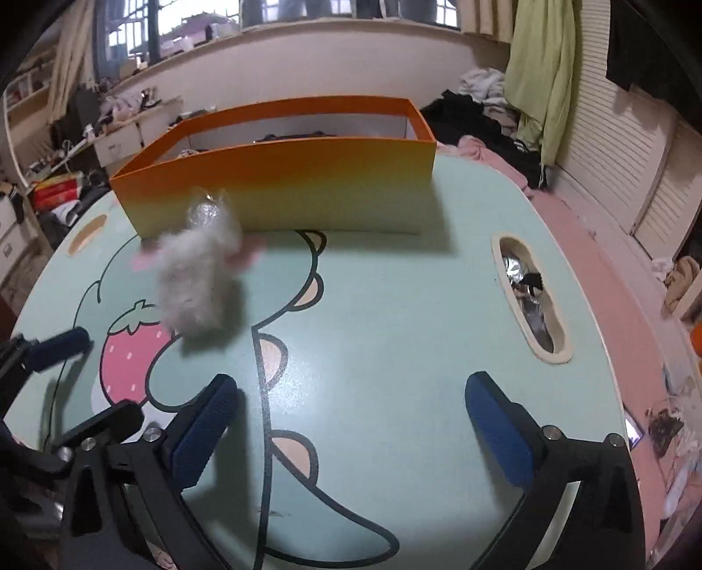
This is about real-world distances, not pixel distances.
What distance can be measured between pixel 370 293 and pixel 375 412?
8.7cm

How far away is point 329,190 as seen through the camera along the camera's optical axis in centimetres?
19.9

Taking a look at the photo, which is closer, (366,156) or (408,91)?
(366,156)

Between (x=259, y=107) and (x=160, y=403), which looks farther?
(x=259, y=107)

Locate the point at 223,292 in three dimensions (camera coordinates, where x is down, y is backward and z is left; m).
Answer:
(-0.005, -0.187, 0.097)

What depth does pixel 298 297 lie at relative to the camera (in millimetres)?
196

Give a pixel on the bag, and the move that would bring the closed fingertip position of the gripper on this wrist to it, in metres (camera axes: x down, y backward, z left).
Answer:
[209,213], offset (-0.102, -0.050, 0.112)

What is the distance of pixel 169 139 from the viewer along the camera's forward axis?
0.217 metres

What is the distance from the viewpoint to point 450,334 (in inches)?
6.95

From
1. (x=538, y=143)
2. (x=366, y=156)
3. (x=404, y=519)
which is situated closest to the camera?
(x=404, y=519)

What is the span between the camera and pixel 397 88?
53.26 inches

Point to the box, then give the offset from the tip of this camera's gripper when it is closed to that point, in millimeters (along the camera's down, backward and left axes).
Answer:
[281, 184], offset (-125, -63, 57)

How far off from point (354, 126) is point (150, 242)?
0.262 m

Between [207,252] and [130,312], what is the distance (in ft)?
0.392

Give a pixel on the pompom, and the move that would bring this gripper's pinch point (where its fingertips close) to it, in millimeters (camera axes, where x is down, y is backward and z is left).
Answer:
(198, 276), offset (-51, -25, 101)

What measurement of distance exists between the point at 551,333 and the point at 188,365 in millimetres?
275

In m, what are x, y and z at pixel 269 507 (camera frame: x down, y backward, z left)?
(0.113, -0.109, 0.046)

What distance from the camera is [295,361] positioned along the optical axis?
166mm

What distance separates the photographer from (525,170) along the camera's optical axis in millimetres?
969

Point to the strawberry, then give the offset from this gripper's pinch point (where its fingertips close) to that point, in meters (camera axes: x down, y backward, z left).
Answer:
(127, 355), offset (0.010, -0.033, 0.187)

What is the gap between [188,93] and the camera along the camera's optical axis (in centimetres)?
119.2
